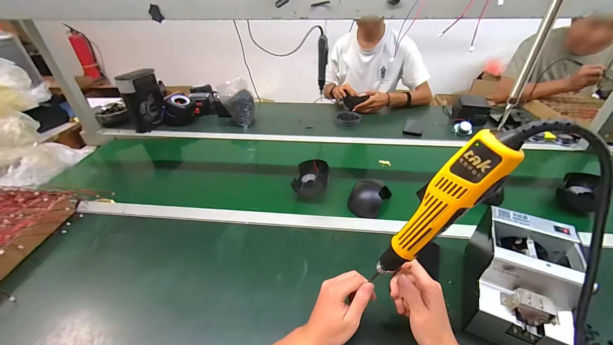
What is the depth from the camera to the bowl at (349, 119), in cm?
116.9
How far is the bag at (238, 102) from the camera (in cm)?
110.6
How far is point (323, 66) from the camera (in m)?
1.015
